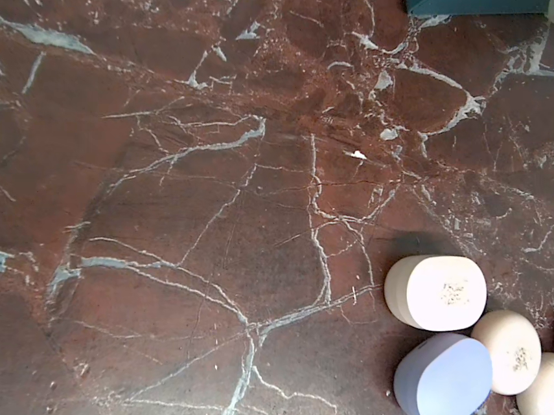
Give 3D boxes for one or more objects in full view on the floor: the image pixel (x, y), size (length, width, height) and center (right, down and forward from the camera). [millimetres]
- white round object: [431, 293]; [54, 40, 27]; [91, 47, 277] mm

